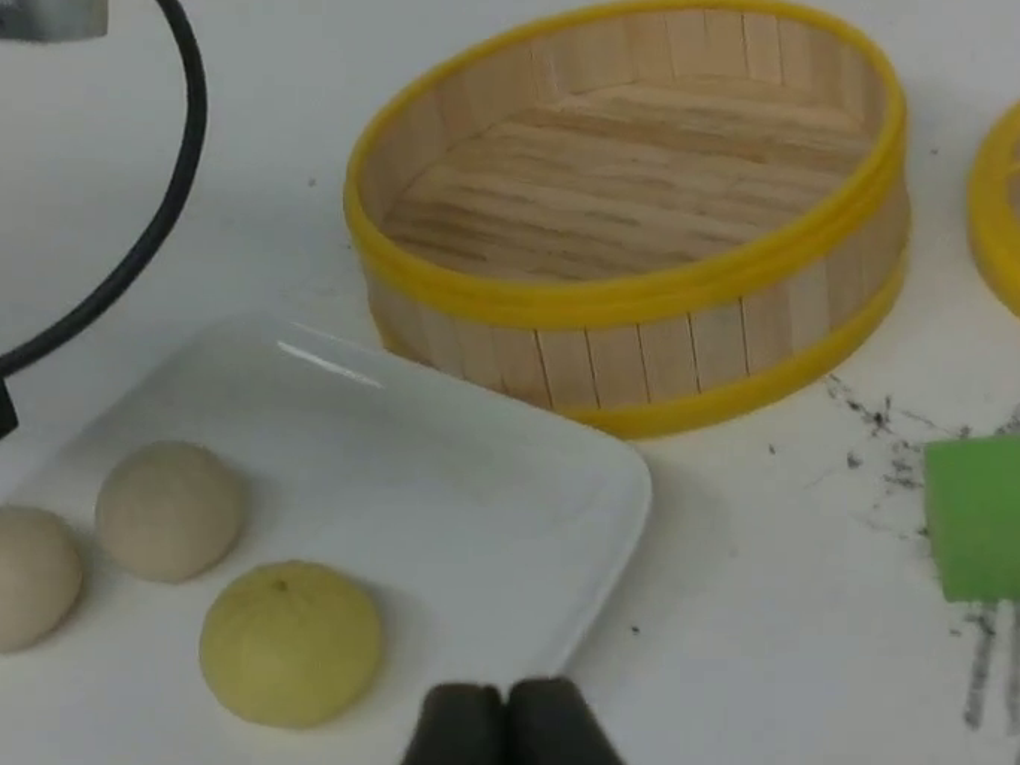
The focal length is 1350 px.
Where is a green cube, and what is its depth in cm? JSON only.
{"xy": [996, 488], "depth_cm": 39.2}
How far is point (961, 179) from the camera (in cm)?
56.9
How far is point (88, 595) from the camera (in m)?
0.490
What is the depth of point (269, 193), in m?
0.694
